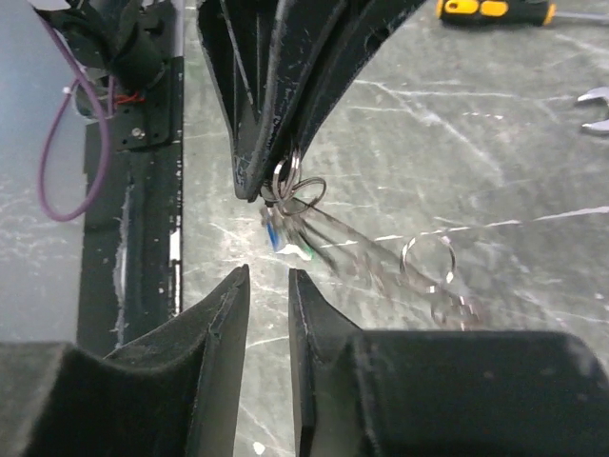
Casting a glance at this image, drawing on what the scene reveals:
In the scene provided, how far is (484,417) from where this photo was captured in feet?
0.101

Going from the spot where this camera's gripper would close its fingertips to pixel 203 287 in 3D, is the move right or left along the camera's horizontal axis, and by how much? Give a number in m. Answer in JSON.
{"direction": "left", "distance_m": 0.089}

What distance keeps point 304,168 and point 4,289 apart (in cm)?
36.9

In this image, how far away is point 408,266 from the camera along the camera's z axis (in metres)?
0.372

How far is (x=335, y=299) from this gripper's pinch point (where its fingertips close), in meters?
0.237

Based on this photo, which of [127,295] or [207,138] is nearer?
[127,295]

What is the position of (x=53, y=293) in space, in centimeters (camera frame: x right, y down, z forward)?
(-27.5, 7.1, 43.8)

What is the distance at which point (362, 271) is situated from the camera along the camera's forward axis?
379 millimetres

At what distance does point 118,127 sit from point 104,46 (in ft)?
0.347

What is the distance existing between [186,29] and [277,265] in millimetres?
324

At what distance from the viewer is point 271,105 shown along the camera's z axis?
142mm

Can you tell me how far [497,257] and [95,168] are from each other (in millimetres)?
433

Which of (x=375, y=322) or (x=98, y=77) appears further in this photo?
(x=98, y=77)

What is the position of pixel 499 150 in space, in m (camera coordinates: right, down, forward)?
(0.176, -0.071, 0.382)

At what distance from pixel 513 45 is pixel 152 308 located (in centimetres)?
44.1

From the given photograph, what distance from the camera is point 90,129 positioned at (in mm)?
485

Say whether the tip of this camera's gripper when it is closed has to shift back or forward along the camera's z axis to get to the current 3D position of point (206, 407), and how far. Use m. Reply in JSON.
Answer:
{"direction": "back", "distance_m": 0.082}

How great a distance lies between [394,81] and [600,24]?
0.628 ft

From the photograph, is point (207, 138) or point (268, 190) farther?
point (207, 138)

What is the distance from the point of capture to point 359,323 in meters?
0.368

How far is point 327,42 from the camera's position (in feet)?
0.438

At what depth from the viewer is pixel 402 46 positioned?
0.431m

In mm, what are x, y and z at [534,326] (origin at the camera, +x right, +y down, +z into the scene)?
(184, 78, 339)

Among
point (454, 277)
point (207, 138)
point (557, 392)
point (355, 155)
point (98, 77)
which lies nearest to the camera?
point (557, 392)

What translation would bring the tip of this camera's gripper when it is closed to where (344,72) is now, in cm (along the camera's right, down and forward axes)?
(2.7, -7.2, -0.6)

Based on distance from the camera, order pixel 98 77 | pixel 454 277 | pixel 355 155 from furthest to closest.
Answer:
pixel 98 77
pixel 355 155
pixel 454 277

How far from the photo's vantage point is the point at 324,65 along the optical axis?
0.451 feet
